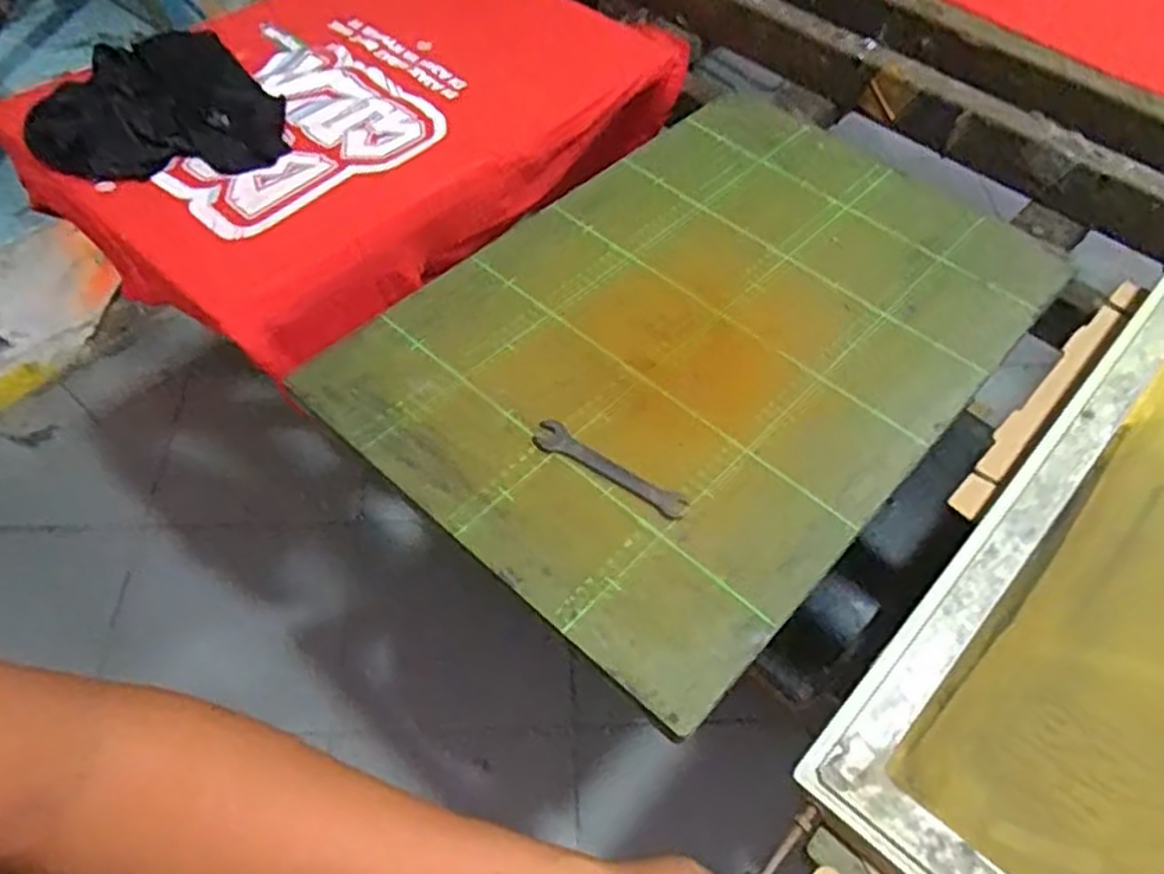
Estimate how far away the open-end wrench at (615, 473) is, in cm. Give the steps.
Opposite edges: (536, 428), (686, 509)
Actual span across the view ≈ 12.4 cm
Apparent span = sqrt((686 - 536)^2 + (509 - 428)^2) = 170 px
Focal length ≈ 850 px
Distance = focal length * actual span / apparent span = 850 * 12.4 / 170 = 62.0 cm
